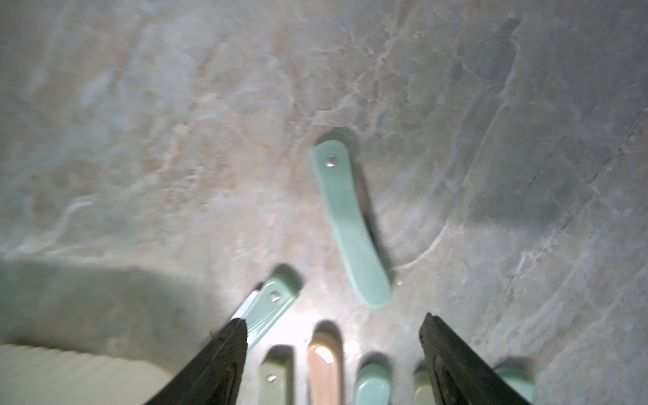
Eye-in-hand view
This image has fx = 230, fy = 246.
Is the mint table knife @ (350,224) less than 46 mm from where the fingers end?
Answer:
no
